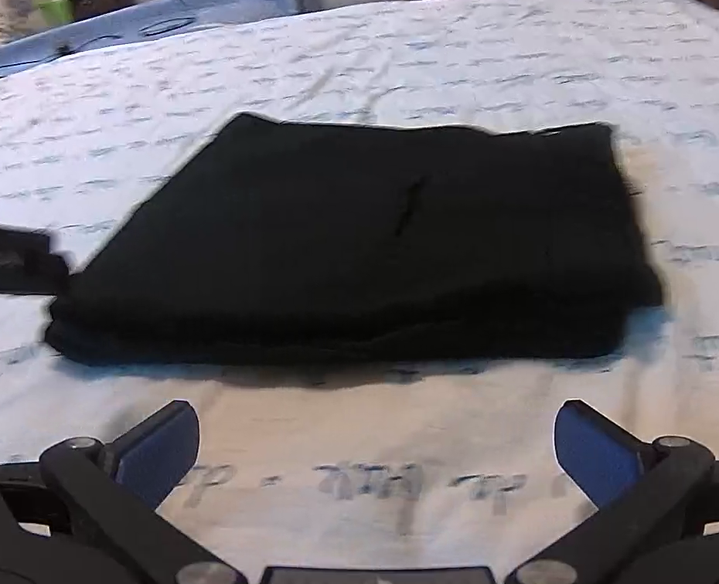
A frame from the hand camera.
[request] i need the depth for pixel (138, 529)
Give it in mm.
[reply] 66 mm
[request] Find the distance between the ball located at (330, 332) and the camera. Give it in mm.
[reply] There isn't a ball in this view.
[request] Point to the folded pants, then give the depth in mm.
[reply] (370, 249), 265 mm
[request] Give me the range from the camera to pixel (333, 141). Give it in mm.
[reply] 356 mm
